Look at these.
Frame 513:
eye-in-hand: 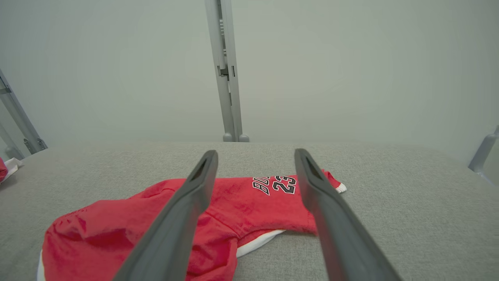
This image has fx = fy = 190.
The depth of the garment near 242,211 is 233 millimetres.
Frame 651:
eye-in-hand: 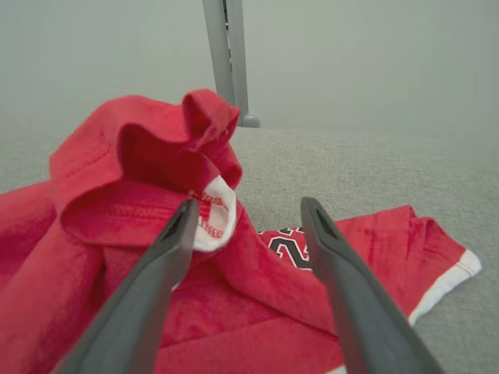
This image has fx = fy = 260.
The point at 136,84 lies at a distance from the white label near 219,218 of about 645 millimetres.
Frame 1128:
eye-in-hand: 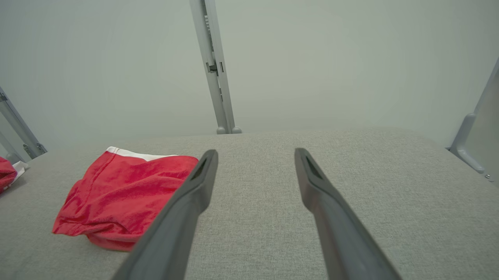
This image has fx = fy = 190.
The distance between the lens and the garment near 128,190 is 257 millimetres.
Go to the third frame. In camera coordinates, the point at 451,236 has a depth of 213 millimetres.
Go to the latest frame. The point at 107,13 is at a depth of 646 millimetres.
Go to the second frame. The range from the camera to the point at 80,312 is 94 millimetres.
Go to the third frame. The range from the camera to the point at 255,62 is 671 millimetres.
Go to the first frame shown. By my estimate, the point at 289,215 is 231 millimetres from the camera.
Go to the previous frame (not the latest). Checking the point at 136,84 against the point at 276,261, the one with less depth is the point at 276,261.
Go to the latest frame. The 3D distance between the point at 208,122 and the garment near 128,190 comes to 589 millimetres.
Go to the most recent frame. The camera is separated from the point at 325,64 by 651 millimetres.
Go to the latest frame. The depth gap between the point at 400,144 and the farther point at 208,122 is 439 millimetres.
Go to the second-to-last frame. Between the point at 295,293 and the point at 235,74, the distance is 526 millimetres.
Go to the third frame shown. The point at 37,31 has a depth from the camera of 692 millimetres.
